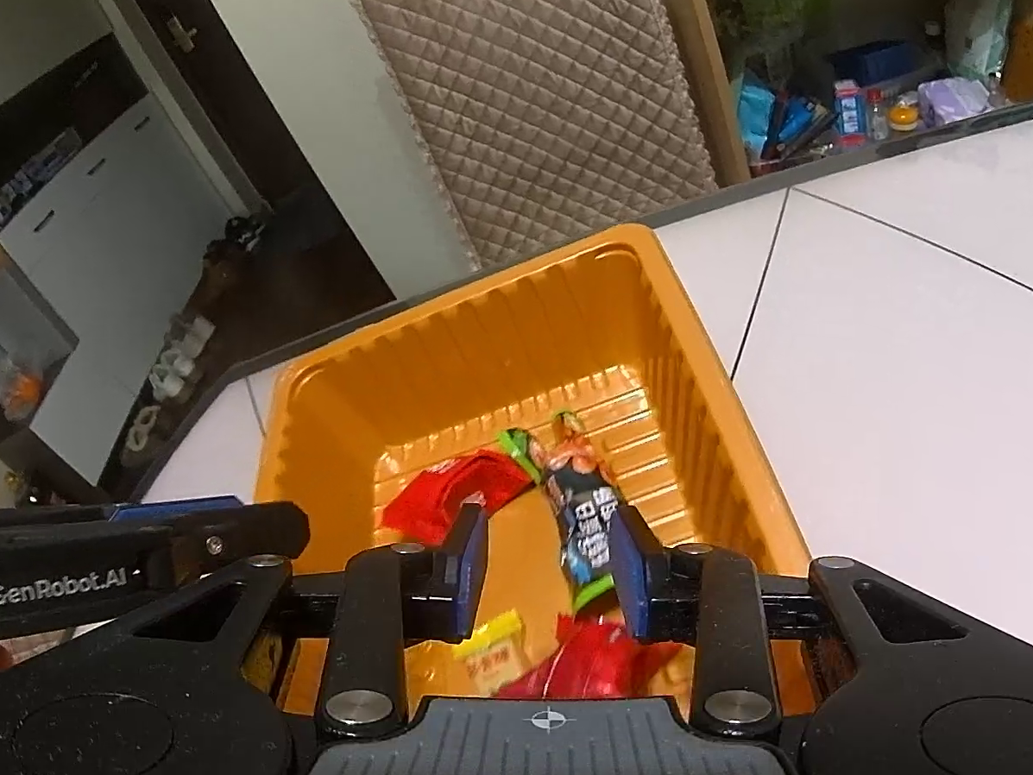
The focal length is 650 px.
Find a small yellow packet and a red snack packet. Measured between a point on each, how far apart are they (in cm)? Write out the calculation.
Small yellow packet: pixel (494, 654), depth ~ 24.3 cm
Red snack packet: pixel (488, 479), depth ~ 30.3 cm
Difference across the image ~ 6.4 cm
Depth difference = 30.3 - 24.3 = 6.0 cm
Straight-line distance = sqrt(difference across the image**2 + depth difference**2) = sqrt(6.4**2 + 6.0**2) = 8.8 cm
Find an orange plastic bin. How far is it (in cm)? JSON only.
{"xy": [594, 327], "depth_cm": 33.5}
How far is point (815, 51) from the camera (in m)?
1.020
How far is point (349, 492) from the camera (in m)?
0.328
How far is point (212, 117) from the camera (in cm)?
261.8
